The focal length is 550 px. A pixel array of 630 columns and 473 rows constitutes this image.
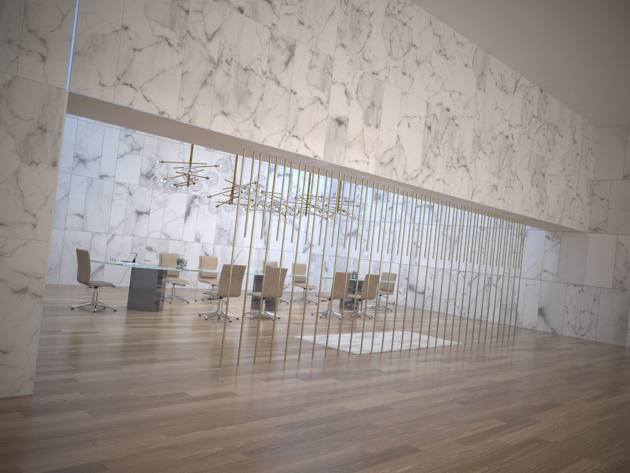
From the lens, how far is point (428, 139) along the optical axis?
8.10 m

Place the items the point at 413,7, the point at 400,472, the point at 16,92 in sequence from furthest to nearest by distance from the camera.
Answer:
the point at 413,7, the point at 16,92, the point at 400,472

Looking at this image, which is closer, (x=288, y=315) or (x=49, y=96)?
(x=49, y=96)

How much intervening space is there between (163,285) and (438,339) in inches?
203

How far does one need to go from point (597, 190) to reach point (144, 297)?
10.4 metres

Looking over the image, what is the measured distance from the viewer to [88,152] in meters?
12.5

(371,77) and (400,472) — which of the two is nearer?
(400,472)

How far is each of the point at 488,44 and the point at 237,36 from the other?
4.92 meters

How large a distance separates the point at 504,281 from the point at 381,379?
8.98m

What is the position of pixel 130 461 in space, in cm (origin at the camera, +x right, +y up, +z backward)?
(-114, -138, -336)

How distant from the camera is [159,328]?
26.5 ft

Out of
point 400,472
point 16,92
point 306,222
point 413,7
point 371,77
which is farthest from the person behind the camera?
point 306,222

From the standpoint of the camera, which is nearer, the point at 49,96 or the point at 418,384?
the point at 49,96

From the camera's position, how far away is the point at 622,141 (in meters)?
12.5

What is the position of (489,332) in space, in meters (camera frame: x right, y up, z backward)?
(3.88, -2.13, -12.13)

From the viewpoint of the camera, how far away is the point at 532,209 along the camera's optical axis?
10.7 metres

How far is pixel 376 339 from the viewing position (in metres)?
9.21

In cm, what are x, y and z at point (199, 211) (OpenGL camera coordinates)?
(-312, 67, -1468)

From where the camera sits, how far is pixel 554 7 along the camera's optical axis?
7.34 m

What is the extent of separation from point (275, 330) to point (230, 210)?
350 cm

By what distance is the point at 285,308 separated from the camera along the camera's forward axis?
40.9ft

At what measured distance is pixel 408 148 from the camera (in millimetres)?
7778

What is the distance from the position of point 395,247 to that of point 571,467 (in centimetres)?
1284
